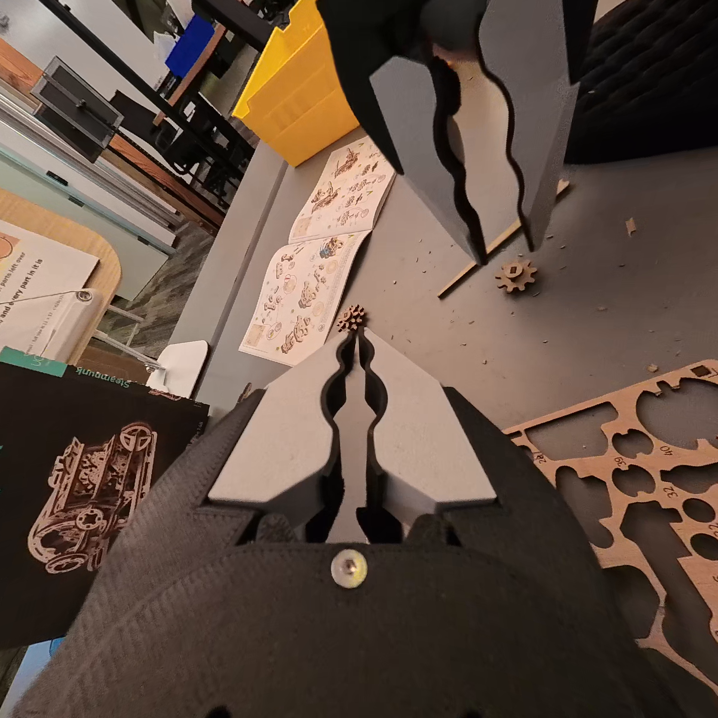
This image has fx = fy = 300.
z offset pixel 52,625 from pixel 623,391 = 96 mm
closer: pixel 278,189 or pixel 134,448 = Pixel 134,448
farther of pixel 699,681 and pixel 179,278 = Pixel 179,278
measured distance pixel 179,278 to pixel 110,512 = 3447 mm
dist pixel 623,391 to pixel 699,681 = 96 mm
estimated depth of pixel 110,512 = 264 mm
